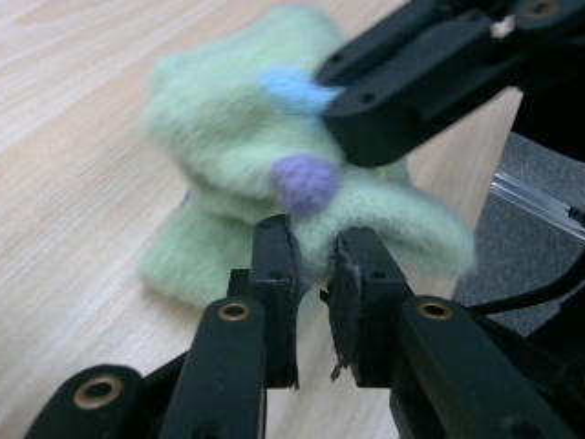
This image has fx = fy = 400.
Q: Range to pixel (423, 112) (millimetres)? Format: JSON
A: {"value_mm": 94}
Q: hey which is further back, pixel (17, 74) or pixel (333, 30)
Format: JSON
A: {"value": "pixel (17, 74)"}
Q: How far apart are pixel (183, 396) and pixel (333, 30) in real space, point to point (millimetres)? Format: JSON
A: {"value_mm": 113}
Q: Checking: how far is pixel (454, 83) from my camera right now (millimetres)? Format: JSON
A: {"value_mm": 91}
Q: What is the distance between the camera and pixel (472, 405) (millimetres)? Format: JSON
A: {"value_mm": 47}
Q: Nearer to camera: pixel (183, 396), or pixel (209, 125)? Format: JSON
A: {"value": "pixel (183, 396)"}
